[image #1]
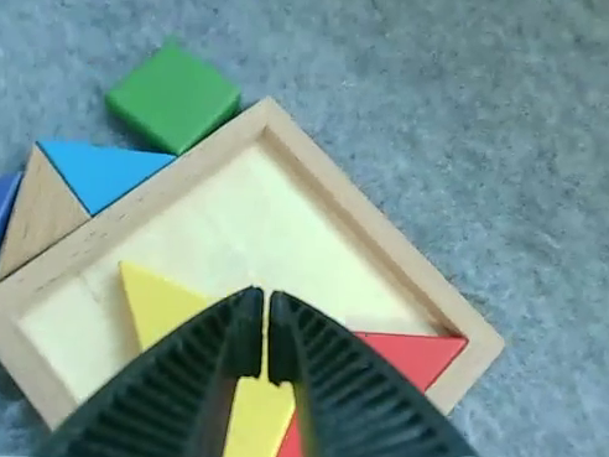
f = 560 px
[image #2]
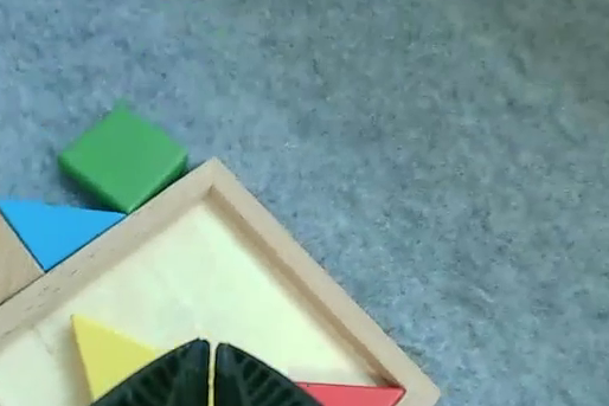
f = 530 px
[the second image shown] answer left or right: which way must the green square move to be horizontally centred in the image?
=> Right
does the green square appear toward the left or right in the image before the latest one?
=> Left
